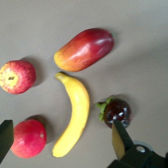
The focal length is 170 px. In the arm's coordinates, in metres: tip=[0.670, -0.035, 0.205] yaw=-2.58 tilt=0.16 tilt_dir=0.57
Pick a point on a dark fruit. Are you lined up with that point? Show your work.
Dark fruit: pixel (116, 112)
Going straight down, the gripper lands at: (82, 87)
Error right in the picture ≈ 0.066 m
Error up in the picture ≈ -0.042 m
Picture right, in the arm's axes = (cos(yaw), sin(yaw)) = (cos(-2.58), sin(-2.58)) = (-0.846, -0.533)
Picture up, in the arm's axes = (-sin(yaw), cos(yaw)) = (0.533, -0.846)
Move = error right × picture right + error up × picture up = 0.066 × (-0.846, -0.533) + (-0.042) × (0.533, -0.846) = (-0.078, 0.000) m
Goal = tip + move = (0.670, -0.035) + (-0.078, 0.000) = (0.592, -0.035) m
Distance to move = √((-0.078)² + 0.000²) = 0.078 m
Lined up (within 0.02 m)? 0.078 ≥ 0.02, so no
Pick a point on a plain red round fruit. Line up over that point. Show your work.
Plain red round fruit: pixel (29, 138)
Going straight down, the gripper lands at: (82, 87)
Error right in the picture ≈ -0.106 m
Error up in the picture ≈ -0.099 m
Picture right, in the arm's axes = (cos(yaw), sin(yaw)) = (cos(-2.58), sin(-2.58)) = (-0.846, -0.533)
Picture up, in the arm's axes = (-sin(yaw), cos(yaw)) = (0.533, -0.846)
Move = error right × picture right + error up × picture up = -0.106 × (-0.846, -0.533) + (-0.099) × (0.533, -0.846) = (0.037, 0.140) m
Goal = tip + move = (0.670, -0.035) + (0.037, 0.140) = (0.707, 0.105) m
Distance to move = √(0.037² + 0.140²) = 0.145 m
Lined up before the move (within 0.02 m)? 0.145 ≥ 0.02, so no
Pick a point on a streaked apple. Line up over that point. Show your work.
Streaked apple: pixel (16, 77)
Going straight down, the gripper lands at: (82, 87)
Error right in the picture ≈ -0.125 m
Error up in the picture ≈ 0.027 m
Picture right, in the arm's axes = (cos(yaw), sin(yaw)) = (cos(-2.58), sin(-2.58)) = (-0.846, -0.533)
Picture up, in the arm's axes = (-sin(yaw), cos(yaw)) = (0.533, -0.846)
Move = error right × picture right + error up × picture up = -0.125 × (-0.846, -0.533) + 0.027 × (0.533, -0.846) = (0.120, 0.044) m
Goal = tip + move = (0.670, -0.035) + (0.120, 0.044) = (0.790, 0.009) m
Distance to move = √(0.120² + 0.044²) = 0.128 m
Lined up before the move (within 0.02 m)? 0.128 ≥ 0.02, so no
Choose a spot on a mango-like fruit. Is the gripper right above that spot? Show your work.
Mango-like fruit: pixel (84, 49)
Going straight down, the gripper lands at: (82, 87)
Error right in the picture ≈ 0.007 m
Error up in the picture ≈ 0.078 m
Picture right, in the arm's axes = (cos(yaw), sin(yaw)) = (cos(-2.58), sin(-2.58)) = (-0.846, -0.533)
Picture up, in the arm's axes = (-sin(yaw), cos(yaw)) = (0.533, -0.846)
Move = error right × picture right + error up × picture up = 0.007 × (-0.846, -0.533) + 0.078 × (0.533, -0.846) = (0.036, -0.070) m
Goal = tip + move = (0.670, -0.035) + (0.036, -0.070) = (0.706, -0.105) m
Distance to move = √(0.036² + (-0.070)²) = 0.079 m
Lined up (within 0.02 m)? 0.079 ≥ 0.02, so no
